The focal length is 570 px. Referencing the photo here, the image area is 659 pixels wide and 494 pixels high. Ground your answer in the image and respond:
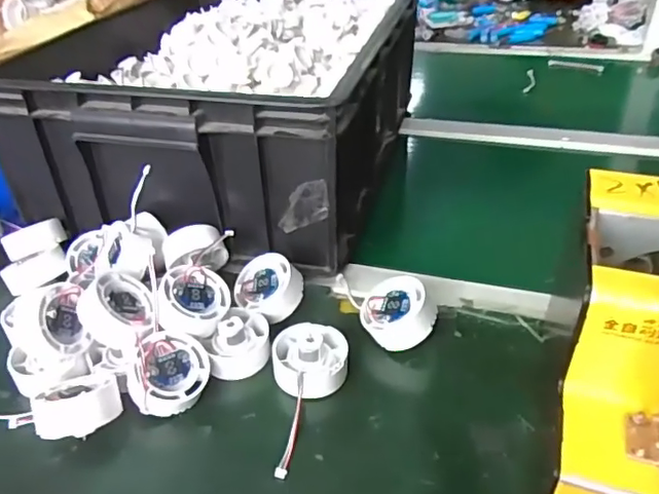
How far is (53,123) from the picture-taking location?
19.92 inches

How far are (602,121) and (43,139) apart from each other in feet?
2.979

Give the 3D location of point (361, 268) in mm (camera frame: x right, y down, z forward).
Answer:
(28, 19, 524)

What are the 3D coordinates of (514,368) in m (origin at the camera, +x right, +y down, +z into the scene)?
(0.136, 0.089, 0.432)

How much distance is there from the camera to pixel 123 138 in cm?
46.7

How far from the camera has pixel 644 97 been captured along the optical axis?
3.250ft

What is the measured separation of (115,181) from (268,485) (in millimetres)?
316

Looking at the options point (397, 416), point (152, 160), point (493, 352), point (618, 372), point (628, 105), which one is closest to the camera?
point (618, 372)

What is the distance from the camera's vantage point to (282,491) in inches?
14.04

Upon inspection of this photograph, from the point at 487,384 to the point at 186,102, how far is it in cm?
31.0

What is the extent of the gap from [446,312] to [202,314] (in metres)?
0.194

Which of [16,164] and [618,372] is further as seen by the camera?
[16,164]

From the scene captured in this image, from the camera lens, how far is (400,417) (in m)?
0.399

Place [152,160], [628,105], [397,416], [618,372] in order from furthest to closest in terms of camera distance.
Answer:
[628,105] → [152,160] → [397,416] → [618,372]

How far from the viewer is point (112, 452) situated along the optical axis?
1.255ft

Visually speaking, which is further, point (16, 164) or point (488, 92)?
point (488, 92)

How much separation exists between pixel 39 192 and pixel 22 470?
28.4 cm

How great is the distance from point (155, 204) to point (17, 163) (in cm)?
13.5

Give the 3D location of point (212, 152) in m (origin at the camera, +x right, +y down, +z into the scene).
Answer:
(-0.099, -0.079, 0.476)

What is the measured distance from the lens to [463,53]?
100.0 cm

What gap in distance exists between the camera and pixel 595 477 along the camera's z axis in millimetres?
275

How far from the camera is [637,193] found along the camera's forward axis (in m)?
0.341

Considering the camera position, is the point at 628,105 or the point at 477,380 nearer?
the point at 477,380
